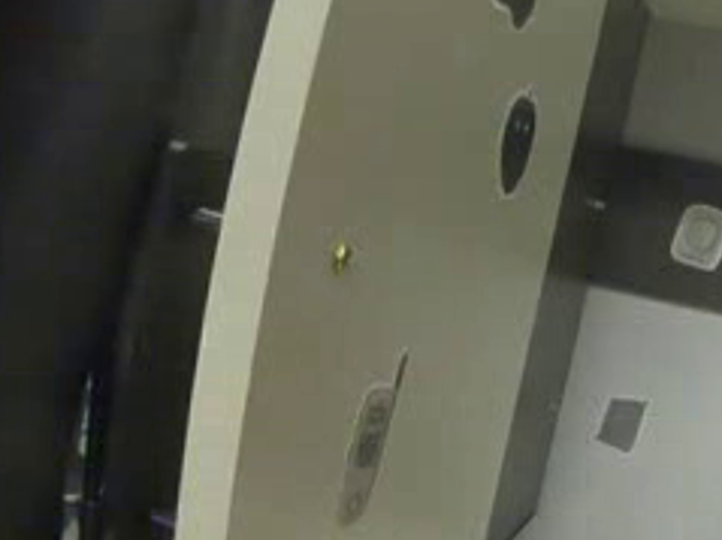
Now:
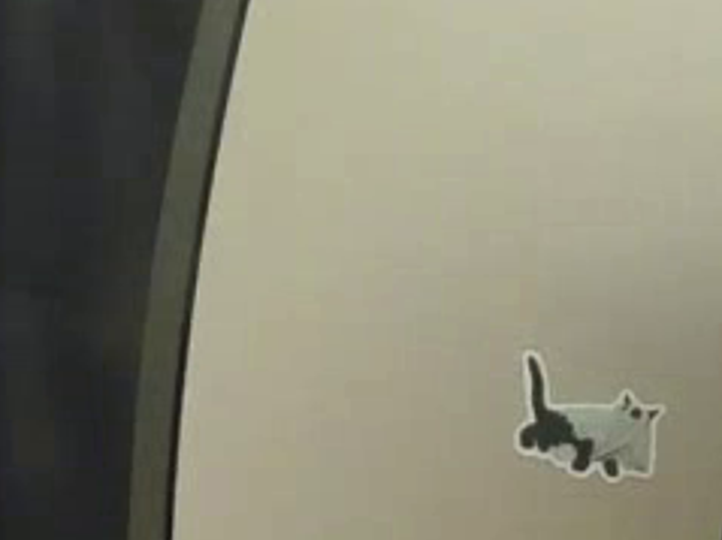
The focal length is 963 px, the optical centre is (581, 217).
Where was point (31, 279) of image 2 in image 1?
hidden
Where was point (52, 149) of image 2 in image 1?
hidden
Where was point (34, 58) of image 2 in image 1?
hidden
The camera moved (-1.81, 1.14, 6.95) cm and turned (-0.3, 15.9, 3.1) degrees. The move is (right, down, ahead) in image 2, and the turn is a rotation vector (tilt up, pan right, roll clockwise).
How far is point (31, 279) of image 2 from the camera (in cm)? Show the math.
In image 1: hidden, so can't triangulate
Estimated depth ≈ 64.2 cm
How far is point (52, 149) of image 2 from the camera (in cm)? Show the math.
In image 1: hidden, so can't triangulate
Estimated depth ≈ 64.7 cm
